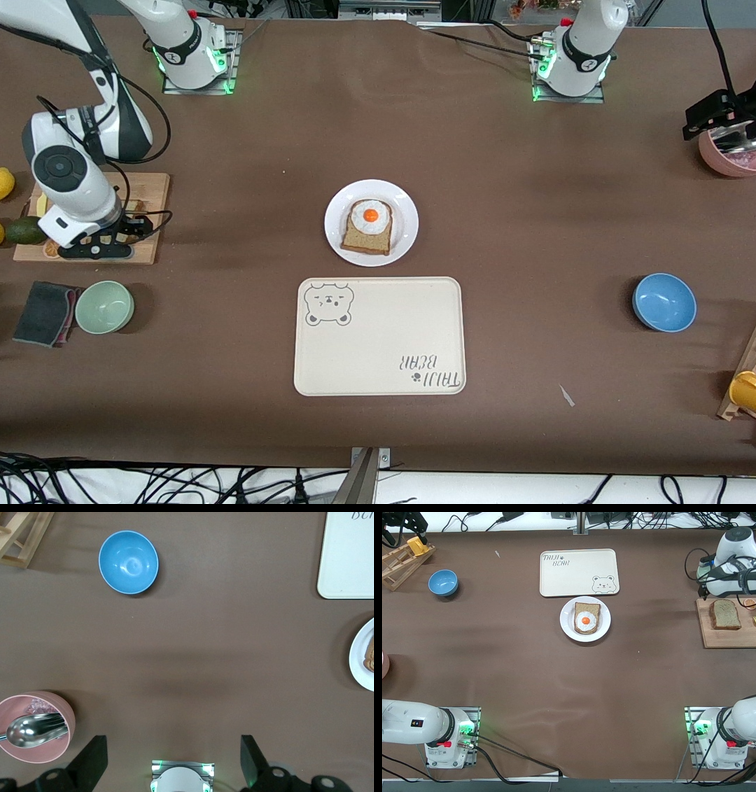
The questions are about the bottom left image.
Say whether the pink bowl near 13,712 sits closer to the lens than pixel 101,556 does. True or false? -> False
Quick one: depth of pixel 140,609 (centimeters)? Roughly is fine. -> Around 58 centimeters
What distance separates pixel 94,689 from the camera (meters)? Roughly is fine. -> Around 0.64 meters
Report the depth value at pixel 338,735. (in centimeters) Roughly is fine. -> Around 66 centimeters
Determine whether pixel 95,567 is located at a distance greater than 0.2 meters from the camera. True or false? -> True
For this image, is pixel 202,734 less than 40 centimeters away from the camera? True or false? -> False
